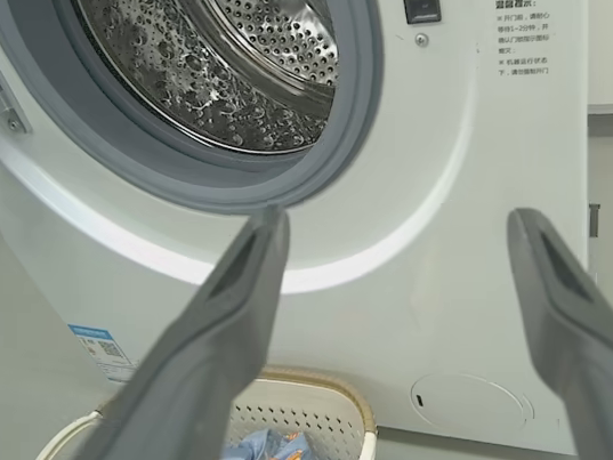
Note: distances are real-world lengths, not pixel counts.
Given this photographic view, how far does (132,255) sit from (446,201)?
31.7 cm

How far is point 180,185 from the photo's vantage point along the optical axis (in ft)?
1.633

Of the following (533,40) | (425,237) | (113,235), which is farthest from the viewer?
(113,235)

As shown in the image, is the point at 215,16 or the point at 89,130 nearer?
the point at 89,130

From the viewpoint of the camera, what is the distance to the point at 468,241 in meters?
0.396

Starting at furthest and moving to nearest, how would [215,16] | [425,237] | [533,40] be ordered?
1. [215,16]
2. [425,237]
3. [533,40]

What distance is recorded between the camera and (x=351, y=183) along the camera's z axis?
1.400 feet

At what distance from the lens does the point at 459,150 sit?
1.167 feet

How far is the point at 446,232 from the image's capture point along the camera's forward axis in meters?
0.398

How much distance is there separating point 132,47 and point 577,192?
21.45 inches

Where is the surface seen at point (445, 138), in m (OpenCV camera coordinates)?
(0.092, -0.061, 0.365)

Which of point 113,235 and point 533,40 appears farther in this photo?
point 113,235

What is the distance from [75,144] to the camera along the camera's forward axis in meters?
0.506

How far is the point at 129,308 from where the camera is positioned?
0.621m

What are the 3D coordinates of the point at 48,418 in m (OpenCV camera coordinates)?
(-0.321, 0.233, 0.769)

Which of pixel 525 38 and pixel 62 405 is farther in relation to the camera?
pixel 62 405

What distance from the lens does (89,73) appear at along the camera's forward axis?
1.719 feet

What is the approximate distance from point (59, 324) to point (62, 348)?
2.11 inches

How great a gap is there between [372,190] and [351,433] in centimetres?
24.8

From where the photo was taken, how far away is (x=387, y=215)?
427mm

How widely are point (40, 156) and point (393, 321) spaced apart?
0.350m

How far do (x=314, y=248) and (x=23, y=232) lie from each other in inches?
12.28

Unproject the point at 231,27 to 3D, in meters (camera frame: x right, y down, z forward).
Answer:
(-0.107, -0.282, 0.779)
